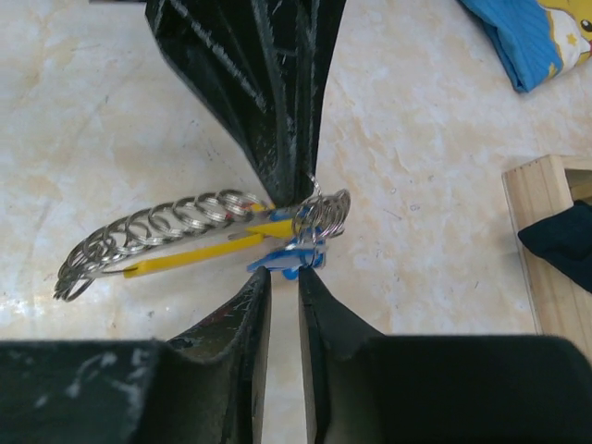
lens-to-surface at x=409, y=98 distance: 13.8 inches
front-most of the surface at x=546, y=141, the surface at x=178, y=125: The surface at x=178, y=125
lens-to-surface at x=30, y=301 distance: 8.2 inches
